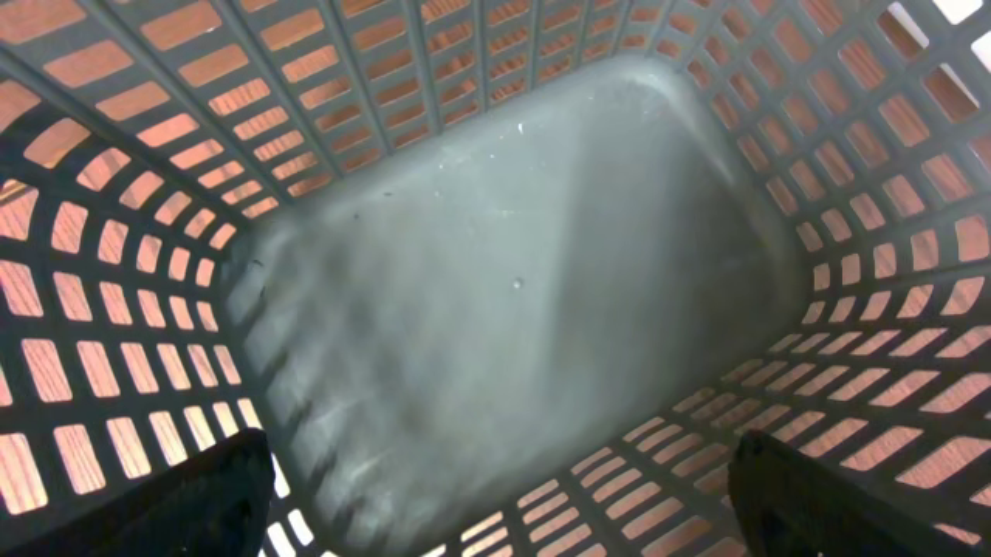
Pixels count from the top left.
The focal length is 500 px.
distance left right from fingers to the grey basket seen at (270, 93), in inches? -> left: 4.1 in
How far forward until the jaws are level with the grey basket seen at (270, 93), in inches? -> around 6.7 in
Tool frame: the grey basket seen at (270, 93)'s up/down offset from the tool axis, in inches? -> up: 1.9 in
